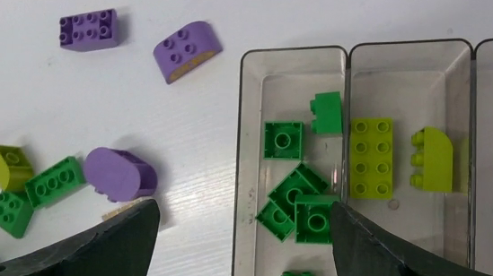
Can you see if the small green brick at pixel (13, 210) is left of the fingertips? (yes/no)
yes
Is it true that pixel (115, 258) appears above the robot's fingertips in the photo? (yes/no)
No.
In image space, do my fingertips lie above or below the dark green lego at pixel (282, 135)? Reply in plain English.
The fingertips appear below the dark green lego at pixel (282, 135) in the picture.
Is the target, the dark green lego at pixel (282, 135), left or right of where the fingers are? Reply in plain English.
Right for the dark green lego at pixel (282, 135).
